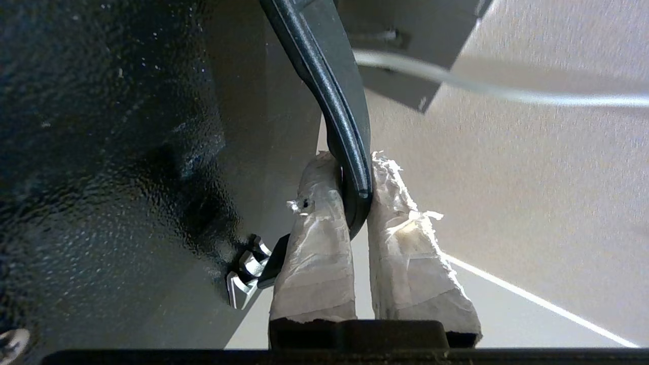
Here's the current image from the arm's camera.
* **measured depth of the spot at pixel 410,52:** 25 centimeters.
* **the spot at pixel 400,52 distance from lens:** 25 centimeters.
